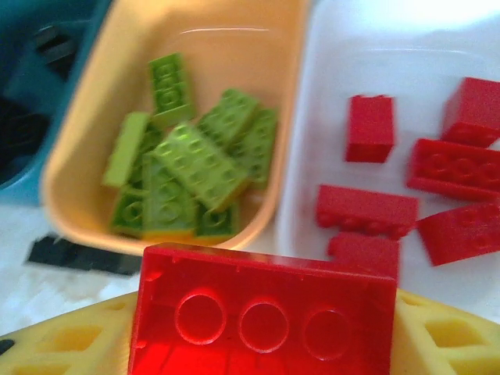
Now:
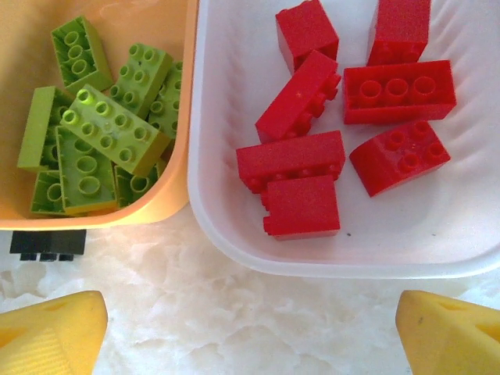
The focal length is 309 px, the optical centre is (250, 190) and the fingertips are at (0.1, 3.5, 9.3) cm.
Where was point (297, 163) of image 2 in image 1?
[369, 215]
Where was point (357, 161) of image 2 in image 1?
[425, 230]
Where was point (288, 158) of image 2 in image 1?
[362, 209]
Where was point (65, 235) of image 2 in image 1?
[134, 258]
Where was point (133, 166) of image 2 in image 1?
[217, 203]
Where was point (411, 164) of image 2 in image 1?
[480, 244]
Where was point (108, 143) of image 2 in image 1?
[197, 179]
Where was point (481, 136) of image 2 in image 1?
out of view
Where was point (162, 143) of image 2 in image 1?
[244, 185]
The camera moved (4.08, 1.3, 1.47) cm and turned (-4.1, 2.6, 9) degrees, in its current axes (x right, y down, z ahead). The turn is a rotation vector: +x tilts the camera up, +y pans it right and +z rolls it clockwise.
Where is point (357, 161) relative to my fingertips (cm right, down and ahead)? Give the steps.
Match in image 1: (425, 230)
Lens distortion: small
Corrected for the turn = (425, 230) rotated by (4.1, -2.6, -9) degrees = (409, 181)
Shift in x = 409 − 357 = 52 px
Pixels from centre = 409 − 250 = 159 px
Depth = (focal length × move right − pixels from centre × move ahead) / shift = (309 × 4.08 − 159 × 1.47) / 52 = (1260.72 − 233.73) / 52 = 1026.99 / 52 = 19.7 cm
Right of the camera = (x − centre x) × depth / focal length = (357 − 250) × 19.7 / 309 = 6.8 cm
Down from the camera = (y − centre y) × depth / focal length = (161 − 190) × 19.7 / 309 = -1.8 cm
Offset = (right, down, depth) − fingertips = (6.8, -1.8, 19.7) − (0.1, 3.5, 9.3) = (6.7, -5.3, 10.4) cm
Would closing now pinch that exact spot? no
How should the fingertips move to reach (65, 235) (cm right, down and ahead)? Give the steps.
Match in image 1: (134, 258)
Lens distortion: small
Corrected for the turn = (134, 258) rotated by (4.1, -2.6, -9) degrees = (130, 255)
Shift in x = 130 − 65 = 65 px
Pixels from centre = 130 − 250 = -120 px
Depth = (focal length × move right − pixels from centre × move ahead) / shift = (309 × 4.08 − (-120) × 1.47) / 65 = (1260.72 − (-176.4)) / 65 = 1437.12 / 65 = 22.1 cm
Right of the camera = (x − centre x) × depth / focal length = (65 − 250) × 22.1 / 309 = -13.2 cm
Down from the camera = (y − centre y) × depth / focal length = (235 − 190) × 22.1 / 309 = 3.2 cm
Offset = (right, down, depth) − fingertips = (-13.2, 3.2, 22.1) − (0.1, 3.5, 9.3) = (-13.3, -0.3, 12.8) cm
Would closing now pinch that exact spot? no
